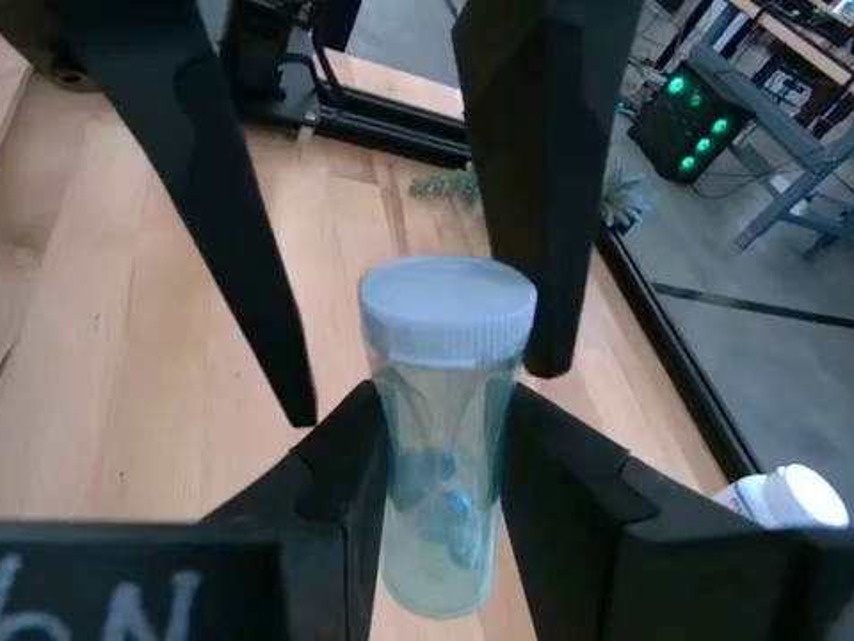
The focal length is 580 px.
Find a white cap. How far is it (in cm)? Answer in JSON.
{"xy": [447, 305], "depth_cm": 8.2}
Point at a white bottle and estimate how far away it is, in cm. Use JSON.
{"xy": [787, 499], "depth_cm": 32.5}
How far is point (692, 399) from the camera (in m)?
0.47
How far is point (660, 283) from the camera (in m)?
2.42
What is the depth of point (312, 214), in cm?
45.7
